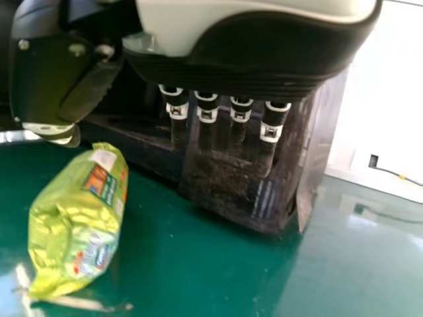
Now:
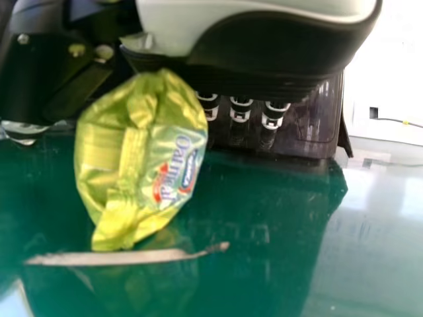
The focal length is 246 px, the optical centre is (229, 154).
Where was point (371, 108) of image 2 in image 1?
[372, 156]
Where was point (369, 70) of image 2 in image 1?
[375, 118]
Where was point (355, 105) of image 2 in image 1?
[355, 151]
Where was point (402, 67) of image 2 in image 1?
[408, 120]
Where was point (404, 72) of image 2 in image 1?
[410, 125]
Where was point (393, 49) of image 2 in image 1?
[403, 100]
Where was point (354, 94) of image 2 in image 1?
[356, 140]
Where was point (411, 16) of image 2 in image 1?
out of view
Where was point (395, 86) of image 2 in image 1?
[398, 139]
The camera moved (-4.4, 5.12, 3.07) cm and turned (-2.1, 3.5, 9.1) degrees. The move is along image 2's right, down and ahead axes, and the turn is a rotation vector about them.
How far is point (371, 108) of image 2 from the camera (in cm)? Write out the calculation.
Match in image 1: (372, 156)
Lens distortion: too large to triangulate
Estimated depth ≈ 60.9 cm
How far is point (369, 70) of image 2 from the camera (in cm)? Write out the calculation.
Match in image 1: (375, 118)
Lens distortion: too large to triangulate
Estimated depth ≈ 60.2 cm
